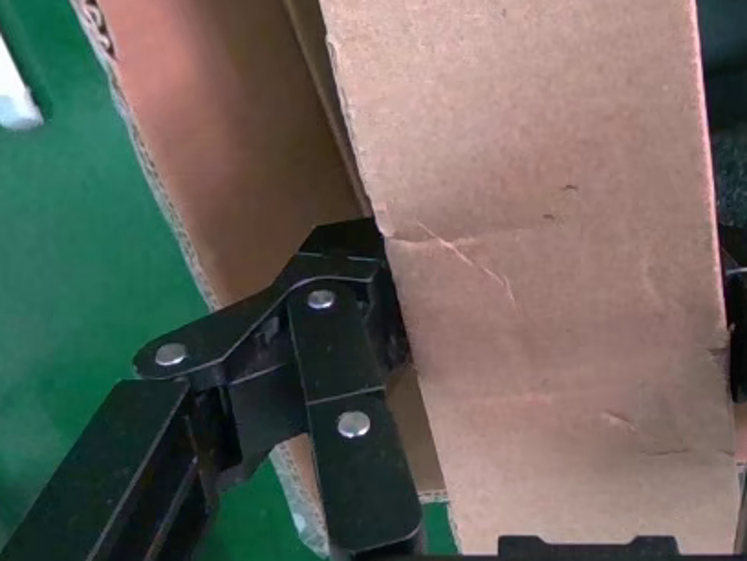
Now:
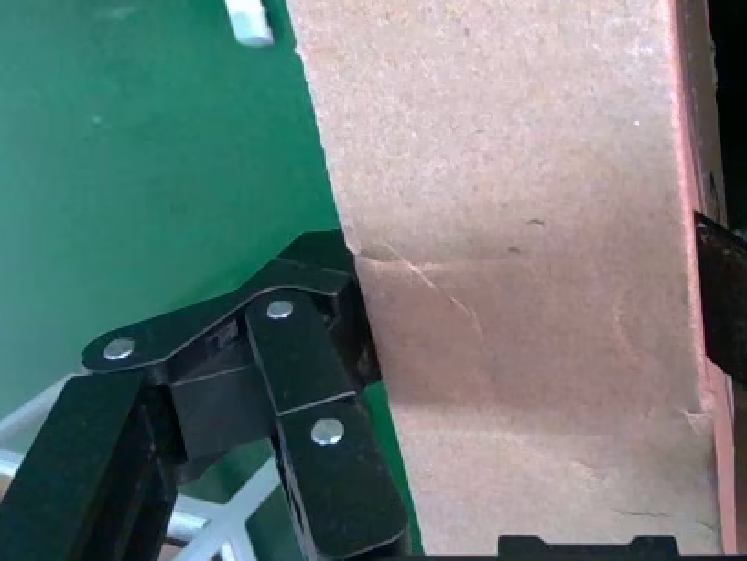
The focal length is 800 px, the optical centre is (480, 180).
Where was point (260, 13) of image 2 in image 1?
[25, 94]
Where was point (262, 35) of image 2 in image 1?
[30, 116]
